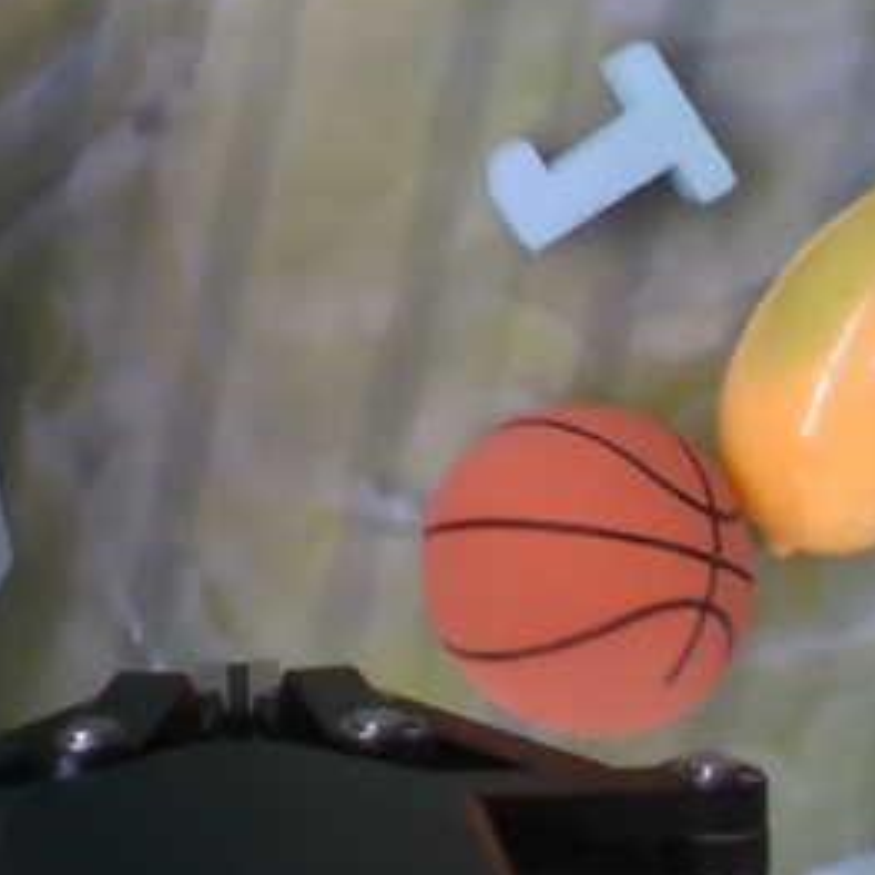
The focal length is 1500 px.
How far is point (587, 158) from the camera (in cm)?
28.7
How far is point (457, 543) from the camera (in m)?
0.269
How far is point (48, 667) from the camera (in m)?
0.317
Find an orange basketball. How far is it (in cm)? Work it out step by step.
Pixel: (590, 560)
Opposite edges: (424, 570), (750, 570)
Size in the image = 750 - 424 = 326 px
Actual size: about 5.7 cm
Distance from the camera = focal length * actual size / size in the image = 1500 * 5.7 / 326 = 26.2 cm
